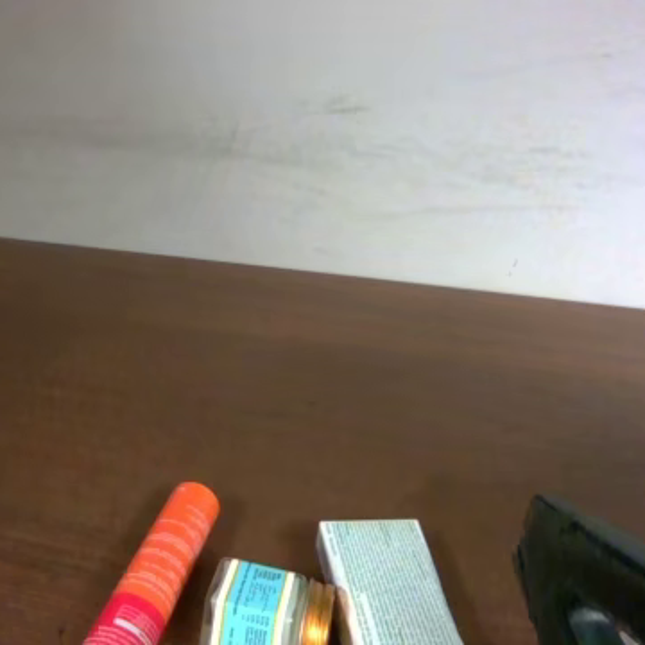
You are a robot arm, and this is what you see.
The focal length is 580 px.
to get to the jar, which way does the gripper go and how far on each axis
The three-part move needed to put the fingertips on the jar is 10 mm to the right, 137 mm down and 92 mm forward.
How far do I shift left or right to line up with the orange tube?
Lining my fingers up with the orange tube takes a sideways move of 43 mm to the left.
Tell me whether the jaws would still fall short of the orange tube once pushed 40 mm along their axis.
Yes
